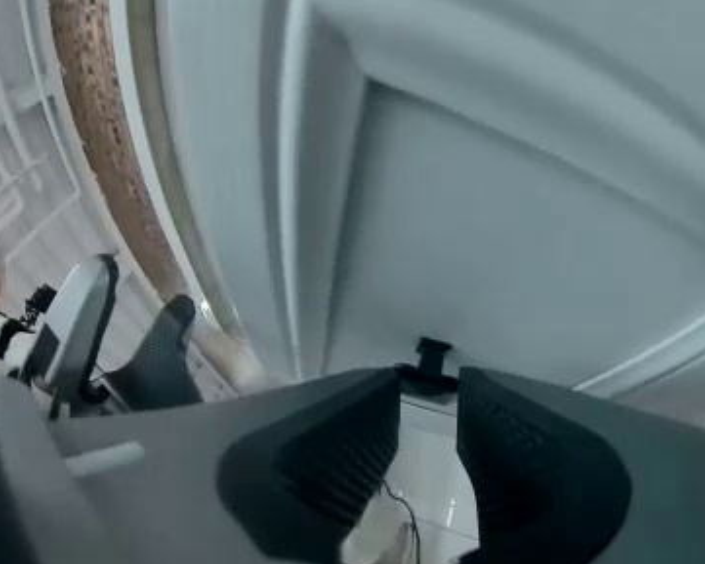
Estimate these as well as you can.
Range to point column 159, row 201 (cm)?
The depth is 47.2 cm.
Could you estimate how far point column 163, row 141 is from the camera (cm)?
It's about 37.9 cm away.
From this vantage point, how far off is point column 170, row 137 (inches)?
Roughly 15.0 in.
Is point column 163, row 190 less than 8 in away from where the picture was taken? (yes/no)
no
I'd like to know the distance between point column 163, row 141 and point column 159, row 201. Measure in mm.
approx 125 mm
